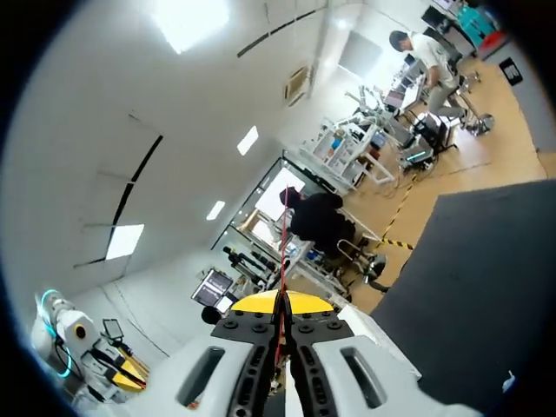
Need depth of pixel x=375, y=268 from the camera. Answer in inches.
67.3 in
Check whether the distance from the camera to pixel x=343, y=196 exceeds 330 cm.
yes
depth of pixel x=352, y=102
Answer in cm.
452.6 cm
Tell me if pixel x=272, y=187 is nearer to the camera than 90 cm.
no
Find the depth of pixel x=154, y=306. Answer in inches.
85.4 in
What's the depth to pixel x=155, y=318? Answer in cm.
196.7 cm
